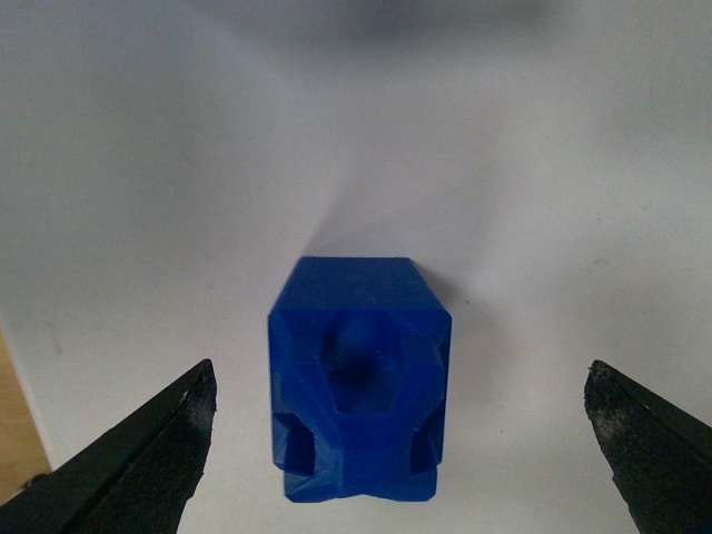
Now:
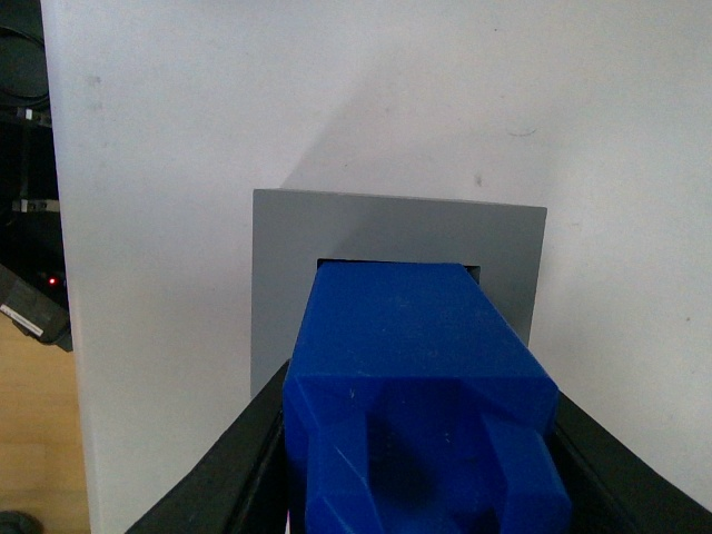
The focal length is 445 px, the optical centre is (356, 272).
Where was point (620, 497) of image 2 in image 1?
on the gripper
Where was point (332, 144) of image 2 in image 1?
out of view
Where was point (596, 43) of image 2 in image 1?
out of view
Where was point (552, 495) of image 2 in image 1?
on the gripper
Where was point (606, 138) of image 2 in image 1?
out of view
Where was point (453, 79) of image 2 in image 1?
out of view
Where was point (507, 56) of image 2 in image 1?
out of view
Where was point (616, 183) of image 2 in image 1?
out of view
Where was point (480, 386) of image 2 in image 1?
on the gripper
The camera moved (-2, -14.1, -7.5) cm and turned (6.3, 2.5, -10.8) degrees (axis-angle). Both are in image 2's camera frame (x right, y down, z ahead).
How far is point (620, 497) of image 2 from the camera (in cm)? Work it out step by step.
Same point in image 1: it moves with the camera, so can't triangulate
Depth: about 6.1 cm
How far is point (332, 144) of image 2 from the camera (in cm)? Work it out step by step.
Same point in image 1: out of view, so can't triangulate
Depth: about 20.5 cm
